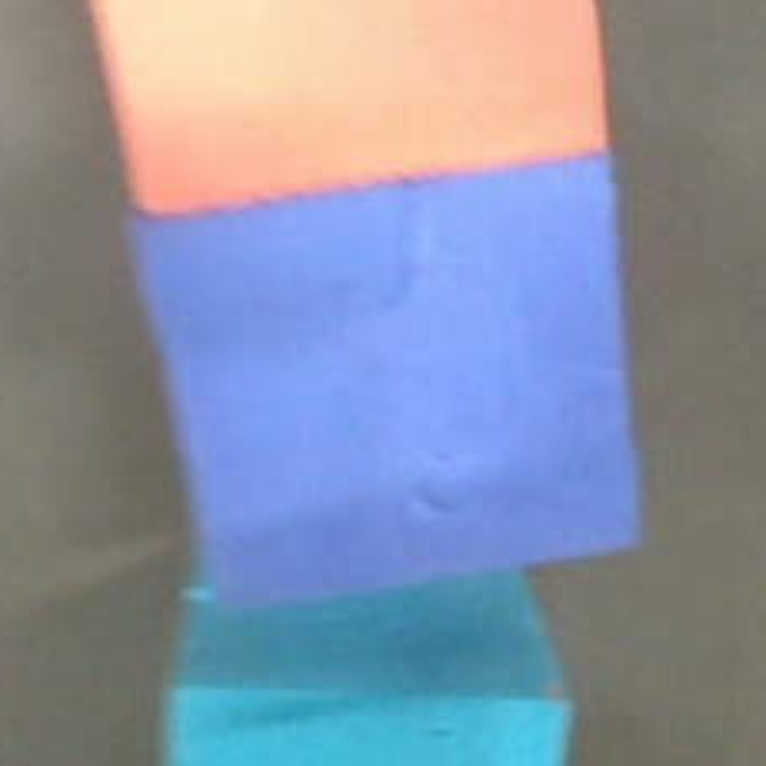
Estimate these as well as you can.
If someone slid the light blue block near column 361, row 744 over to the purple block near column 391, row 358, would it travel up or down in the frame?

Up

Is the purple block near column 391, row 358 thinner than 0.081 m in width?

Yep

